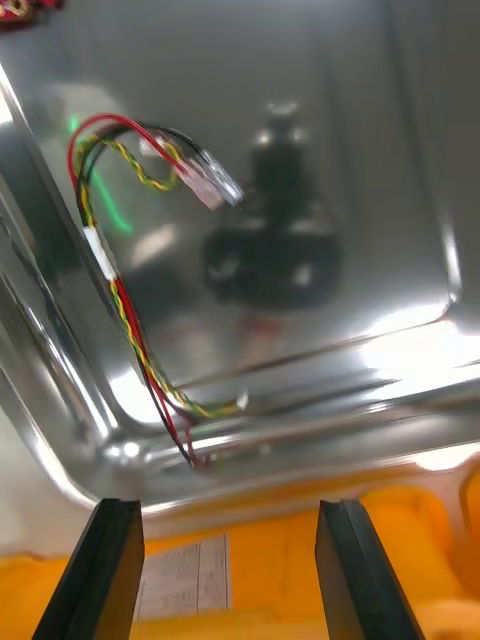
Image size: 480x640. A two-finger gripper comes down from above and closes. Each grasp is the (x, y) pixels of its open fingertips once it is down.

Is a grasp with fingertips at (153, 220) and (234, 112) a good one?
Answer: Yes

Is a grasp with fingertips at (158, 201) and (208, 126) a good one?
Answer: Yes

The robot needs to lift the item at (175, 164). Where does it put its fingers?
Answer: [[158, 196], [203, 127]]

